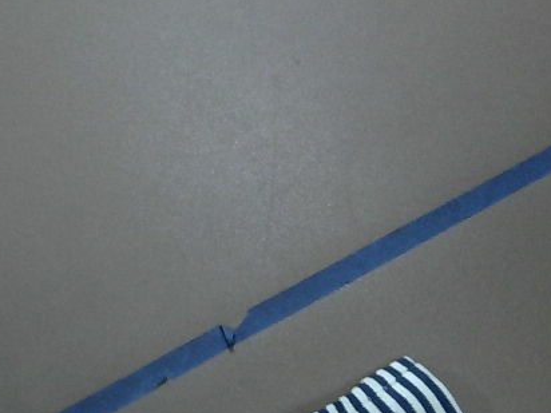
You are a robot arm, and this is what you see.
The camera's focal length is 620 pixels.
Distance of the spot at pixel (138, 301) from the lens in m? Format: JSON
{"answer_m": 0.234}
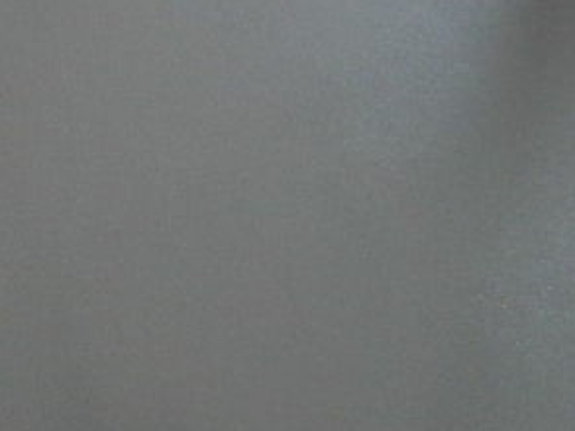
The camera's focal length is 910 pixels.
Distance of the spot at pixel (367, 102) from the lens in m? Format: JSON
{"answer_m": 0.322}
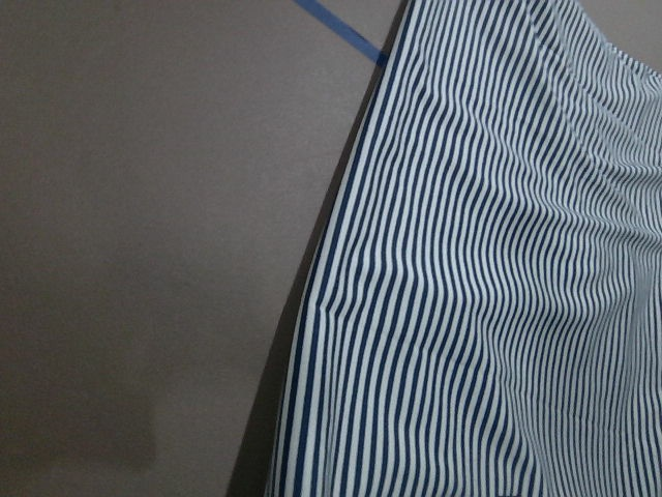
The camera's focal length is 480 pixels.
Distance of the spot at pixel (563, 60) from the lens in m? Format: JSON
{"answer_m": 0.357}
